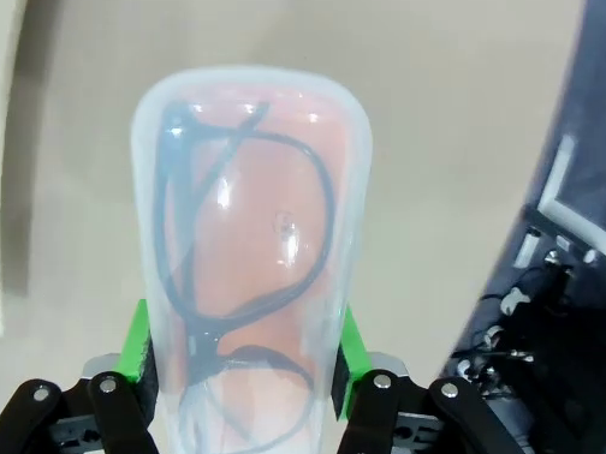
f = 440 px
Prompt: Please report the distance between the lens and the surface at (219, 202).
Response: 10cm

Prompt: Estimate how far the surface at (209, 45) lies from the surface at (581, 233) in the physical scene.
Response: 123cm

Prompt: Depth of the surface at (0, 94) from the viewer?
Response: 18cm

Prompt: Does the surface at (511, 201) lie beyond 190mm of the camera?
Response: Yep

